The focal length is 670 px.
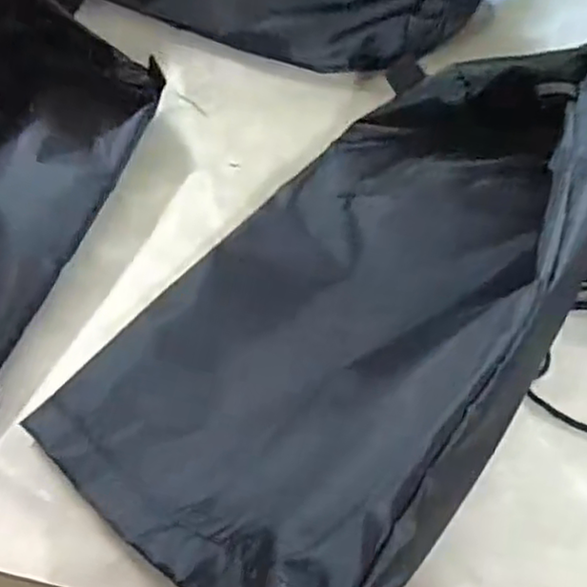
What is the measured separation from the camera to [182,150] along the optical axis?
0.541 metres

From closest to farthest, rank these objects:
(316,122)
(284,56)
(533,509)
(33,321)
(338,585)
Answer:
(338,585)
(533,509)
(33,321)
(316,122)
(284,56)

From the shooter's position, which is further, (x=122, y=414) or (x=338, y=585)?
(x=122, y=414)

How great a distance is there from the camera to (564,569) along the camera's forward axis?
0.356 m

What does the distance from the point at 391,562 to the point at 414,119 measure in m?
0.347

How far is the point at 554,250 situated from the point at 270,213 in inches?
8.59

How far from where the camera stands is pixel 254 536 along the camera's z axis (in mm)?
289

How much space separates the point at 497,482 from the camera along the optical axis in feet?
1.258

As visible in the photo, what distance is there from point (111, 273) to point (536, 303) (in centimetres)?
28.1

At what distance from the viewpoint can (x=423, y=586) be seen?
352 mm

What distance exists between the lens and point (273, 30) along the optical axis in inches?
24.53

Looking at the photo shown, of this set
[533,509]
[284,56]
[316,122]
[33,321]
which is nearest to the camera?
[533,509]

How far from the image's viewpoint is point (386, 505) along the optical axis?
285mm

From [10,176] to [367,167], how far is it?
0.850 feet

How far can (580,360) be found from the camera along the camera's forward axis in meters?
0.425

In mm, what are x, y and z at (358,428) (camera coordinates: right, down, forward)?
(33, 70, 343)

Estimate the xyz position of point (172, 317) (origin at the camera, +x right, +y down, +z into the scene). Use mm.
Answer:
(-81, 17, 448)

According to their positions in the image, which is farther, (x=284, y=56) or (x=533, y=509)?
(x=284, y=56)

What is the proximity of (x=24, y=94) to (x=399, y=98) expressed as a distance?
0.284 m

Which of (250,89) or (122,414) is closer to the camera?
(122,414)

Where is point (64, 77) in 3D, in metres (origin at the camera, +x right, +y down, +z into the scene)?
(-0.174, -0.163, 0.522)

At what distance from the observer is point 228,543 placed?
0.963 feet

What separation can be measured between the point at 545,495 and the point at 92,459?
0.260 meters
